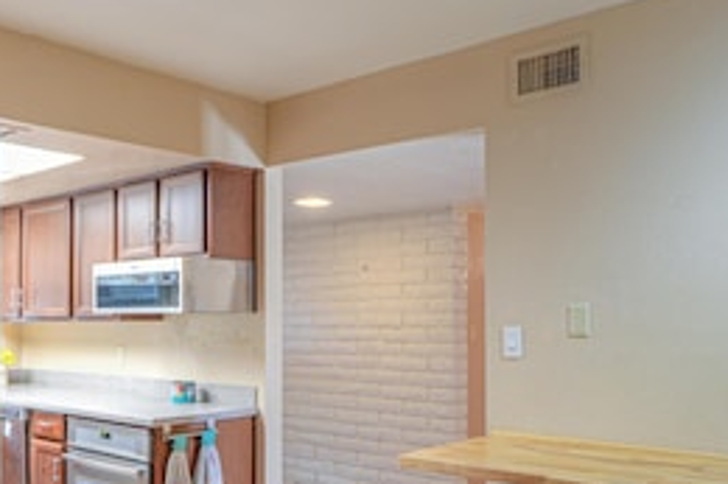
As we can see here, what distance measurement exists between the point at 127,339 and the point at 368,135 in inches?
87.9

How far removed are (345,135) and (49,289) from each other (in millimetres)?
2220

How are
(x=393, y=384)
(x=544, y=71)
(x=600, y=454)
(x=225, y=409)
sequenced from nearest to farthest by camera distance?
(x=600, y=454), (x=544, y=71), (x=225, y=409), (x=393, y=384)

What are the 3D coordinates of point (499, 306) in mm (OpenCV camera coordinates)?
(524, 266, 2966)

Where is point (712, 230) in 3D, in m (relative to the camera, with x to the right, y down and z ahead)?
(1.13, -0.02, 2.55)

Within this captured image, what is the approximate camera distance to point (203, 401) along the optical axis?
13.1 feet

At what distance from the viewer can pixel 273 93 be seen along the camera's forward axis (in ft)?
12.4

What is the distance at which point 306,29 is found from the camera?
2.95 m

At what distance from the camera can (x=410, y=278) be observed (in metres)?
5.34

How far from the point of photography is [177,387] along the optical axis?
4108 mm

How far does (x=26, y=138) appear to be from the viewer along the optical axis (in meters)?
3.12

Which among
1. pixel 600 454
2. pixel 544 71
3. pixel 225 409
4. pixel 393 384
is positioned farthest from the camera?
pixel 393 384

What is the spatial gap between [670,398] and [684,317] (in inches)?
11.0

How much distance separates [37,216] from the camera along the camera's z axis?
4613mm

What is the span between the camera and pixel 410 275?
5337 mm

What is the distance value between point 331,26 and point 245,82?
792 millimetres

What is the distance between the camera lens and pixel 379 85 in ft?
11.4

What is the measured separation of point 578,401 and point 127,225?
8.37 ft

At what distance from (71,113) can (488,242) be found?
178 cm

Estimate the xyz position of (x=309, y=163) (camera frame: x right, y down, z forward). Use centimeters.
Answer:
(-30, -39, 387)

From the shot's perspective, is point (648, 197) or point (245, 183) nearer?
point (648, 197)

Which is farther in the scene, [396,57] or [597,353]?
[396,57]

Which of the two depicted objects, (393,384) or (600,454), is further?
(393,384)
